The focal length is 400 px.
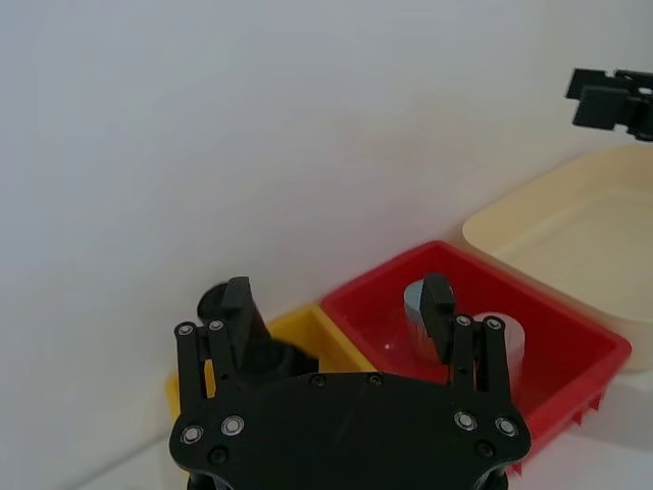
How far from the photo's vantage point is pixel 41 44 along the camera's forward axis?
265 millimetres

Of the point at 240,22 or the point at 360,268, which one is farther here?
the point at 360,268

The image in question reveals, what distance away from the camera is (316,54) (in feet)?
1.203

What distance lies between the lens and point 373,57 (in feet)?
1.300

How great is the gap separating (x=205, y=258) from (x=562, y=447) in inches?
14.21

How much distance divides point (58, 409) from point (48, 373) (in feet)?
0.148

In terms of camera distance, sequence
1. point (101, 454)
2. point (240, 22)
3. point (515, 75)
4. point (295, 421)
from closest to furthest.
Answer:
point (295, 421) < point (240, 22) < point (101, 454) < point (515, 75)

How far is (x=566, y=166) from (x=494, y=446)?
61.0 cm

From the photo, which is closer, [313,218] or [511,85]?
[313,218]

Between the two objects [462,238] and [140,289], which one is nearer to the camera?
[140,289]

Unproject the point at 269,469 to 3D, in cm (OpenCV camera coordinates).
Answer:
(-1.4, 5.4, 9.7)

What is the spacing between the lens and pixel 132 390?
0.388 metres

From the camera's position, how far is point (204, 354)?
0.146m

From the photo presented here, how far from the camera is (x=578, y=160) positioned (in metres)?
0.600

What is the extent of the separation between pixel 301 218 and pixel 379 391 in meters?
0.313

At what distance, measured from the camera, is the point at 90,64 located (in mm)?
282

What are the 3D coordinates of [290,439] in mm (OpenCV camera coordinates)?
(-9, 50, 104)

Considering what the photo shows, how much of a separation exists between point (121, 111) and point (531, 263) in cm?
51.5

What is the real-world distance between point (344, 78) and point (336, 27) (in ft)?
0.147

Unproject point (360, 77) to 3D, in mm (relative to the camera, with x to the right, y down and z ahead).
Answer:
(35, -168, 396)

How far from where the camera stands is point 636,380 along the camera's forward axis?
0.384 metres

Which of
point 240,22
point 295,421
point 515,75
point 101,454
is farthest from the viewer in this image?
point 515,75

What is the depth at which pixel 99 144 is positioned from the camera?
30.0 centimetres
